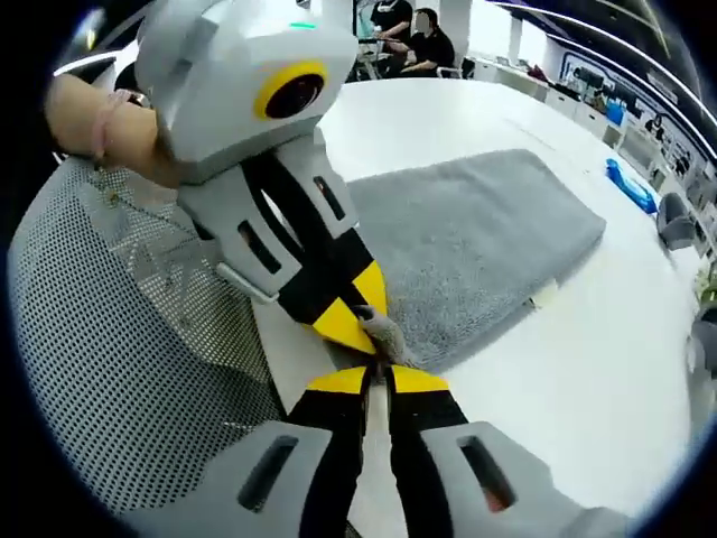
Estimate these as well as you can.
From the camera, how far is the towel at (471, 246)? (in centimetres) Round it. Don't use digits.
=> eighteen centimetres
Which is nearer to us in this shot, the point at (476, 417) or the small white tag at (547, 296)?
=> the point at (476, 417)
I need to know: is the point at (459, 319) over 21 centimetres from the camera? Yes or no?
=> no
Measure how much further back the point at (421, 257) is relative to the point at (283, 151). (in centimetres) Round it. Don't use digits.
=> seven centimetres
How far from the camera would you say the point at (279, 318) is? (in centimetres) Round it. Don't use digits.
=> sixteen centimetres
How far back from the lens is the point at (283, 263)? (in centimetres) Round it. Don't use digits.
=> ten centimetres
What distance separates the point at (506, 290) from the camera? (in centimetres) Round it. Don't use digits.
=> fifteen centimetres
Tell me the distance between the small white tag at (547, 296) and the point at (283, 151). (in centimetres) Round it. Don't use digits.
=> twenty-two centimetres
